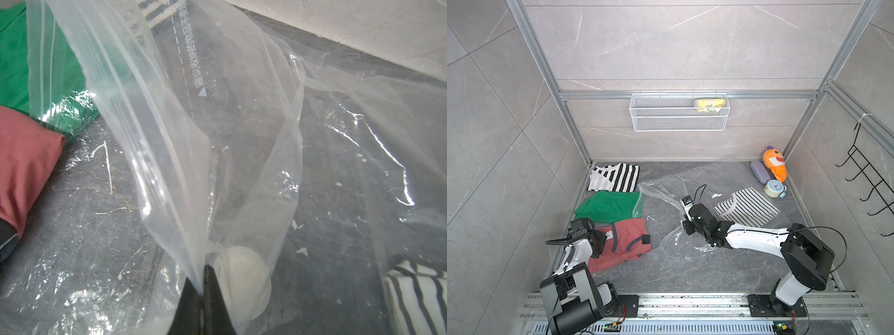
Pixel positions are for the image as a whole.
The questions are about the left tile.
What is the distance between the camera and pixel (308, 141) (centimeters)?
25.6 cm
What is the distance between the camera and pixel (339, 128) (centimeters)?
27.2 cm
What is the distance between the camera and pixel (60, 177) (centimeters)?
19.6 cm
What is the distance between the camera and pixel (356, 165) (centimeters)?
24.9 cm
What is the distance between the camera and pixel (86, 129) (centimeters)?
22.6 cm
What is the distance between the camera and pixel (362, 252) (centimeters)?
20.5 cm
